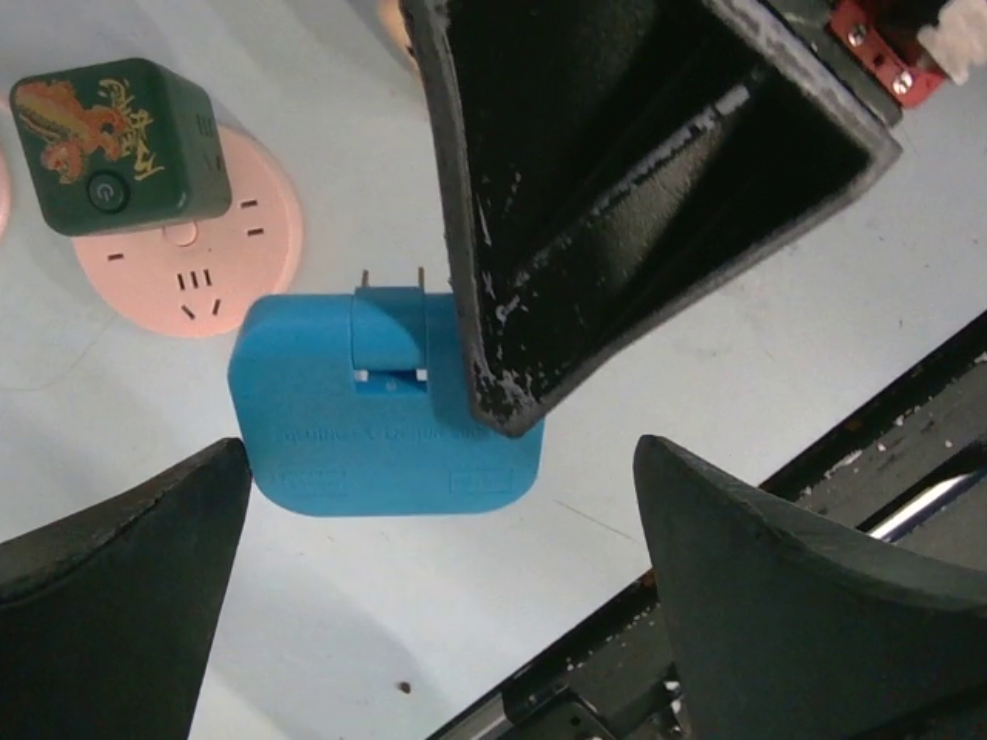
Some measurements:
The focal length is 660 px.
Suppose the socket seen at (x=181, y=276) and a cup placed at the exact middle of the image trade positions. Which way does the socket travel, right or left?
Answer: right
Between the socket and the image centre, which has the smaller pixel x-coordinate, the object or the centre?
Answer: the object
If rows were numbered upward starting from the bottom edge, which of the dark green adapter or the socket would be in a higher-numbered row?
Answer: the dark green adapter
